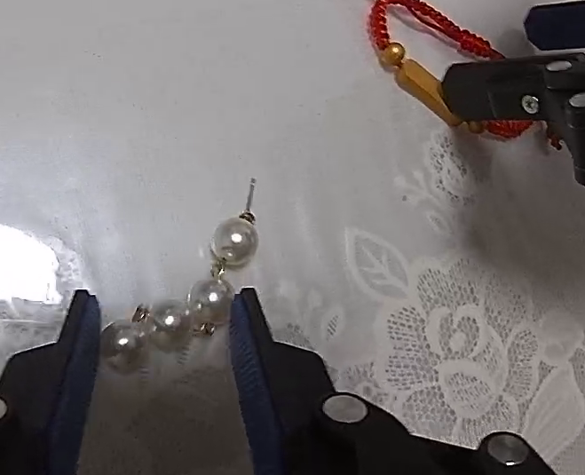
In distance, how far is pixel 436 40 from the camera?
0.188 m

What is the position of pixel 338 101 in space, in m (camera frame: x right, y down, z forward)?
(0.015, -0.041, 0.165)

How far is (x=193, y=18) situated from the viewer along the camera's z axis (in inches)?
5.97

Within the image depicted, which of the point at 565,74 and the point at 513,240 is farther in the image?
the point at 513,240

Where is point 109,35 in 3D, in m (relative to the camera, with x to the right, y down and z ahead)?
(-0.050, -0.057, 0.140)

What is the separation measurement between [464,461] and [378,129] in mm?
111

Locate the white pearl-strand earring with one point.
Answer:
(214,299)

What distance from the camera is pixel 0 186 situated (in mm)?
122

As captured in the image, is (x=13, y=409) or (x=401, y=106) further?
(x=401, y=106)

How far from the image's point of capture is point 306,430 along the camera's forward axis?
8.2 cm

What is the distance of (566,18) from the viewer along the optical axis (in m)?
0.190

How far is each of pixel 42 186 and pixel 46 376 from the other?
0.060 m

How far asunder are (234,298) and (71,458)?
5.9cm

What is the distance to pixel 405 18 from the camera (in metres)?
0.184

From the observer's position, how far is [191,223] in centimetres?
13.9

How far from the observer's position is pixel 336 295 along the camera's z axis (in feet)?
0.497

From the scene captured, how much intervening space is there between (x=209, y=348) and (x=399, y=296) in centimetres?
5.9

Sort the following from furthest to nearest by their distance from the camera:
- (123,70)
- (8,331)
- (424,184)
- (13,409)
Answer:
(424,184) → (123,70) → (8,331) → (13,409)
